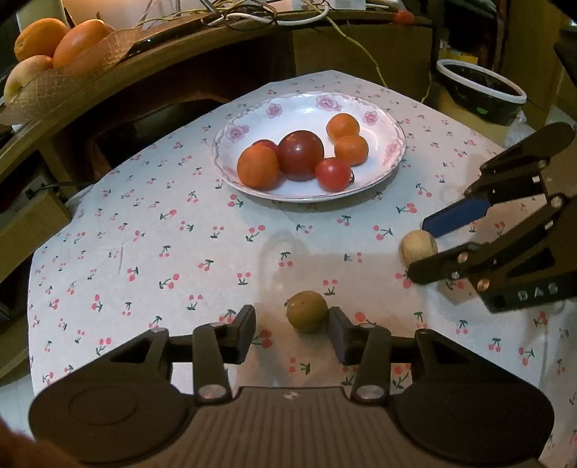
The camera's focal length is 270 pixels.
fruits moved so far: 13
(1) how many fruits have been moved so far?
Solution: 13 fruits
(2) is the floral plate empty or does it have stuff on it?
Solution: it has stuff on it
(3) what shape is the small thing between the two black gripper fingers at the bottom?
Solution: round
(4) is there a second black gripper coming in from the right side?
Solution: yes, there is
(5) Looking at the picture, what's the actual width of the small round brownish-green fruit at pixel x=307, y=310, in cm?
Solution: approx. 2.3 centimetres
